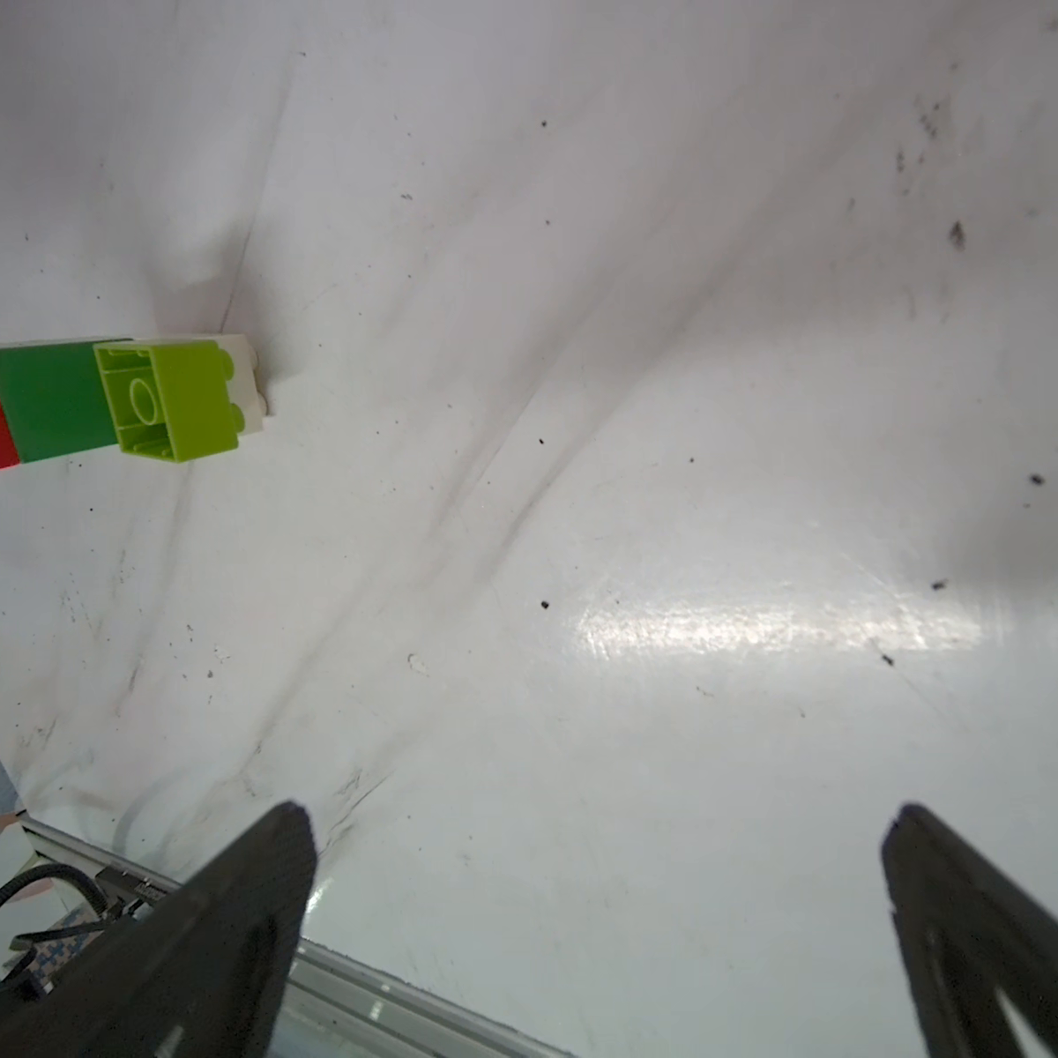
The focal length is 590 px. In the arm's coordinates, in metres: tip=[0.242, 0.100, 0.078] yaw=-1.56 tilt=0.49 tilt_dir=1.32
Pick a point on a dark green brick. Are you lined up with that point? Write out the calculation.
Dark green brick: at (47, 380)
Where the gripper would land: (724, 634)
Offset right in the picture: about -0.194 m
Offset up in the picture: about 0.053 m
Picture right, in the arm's axes = (cos(yaw), sin(yaw)) = (cos(-1.56), sin(-1.56)) = (0.011, -1.000)
Picture up, in the arm's axes = (-sin(yaw), cos(yaw)) = (1.000, 0.011)
Move = offset right * picture right + offset up * picture up = -0.194 * (0.011, -1.000) + 0.053 * (1.000, 0.011) = (0.051, 0.195) m
New position = tip + move = (0.242, 0.100) + (0.051, 0.195) = (0.293, 0.295) m
Distance to move = sqrt(0.051^2 + 0.195^2) = 0.202 m
Lined up (within 0.02 m)? 0.202 >= 0.02, so no
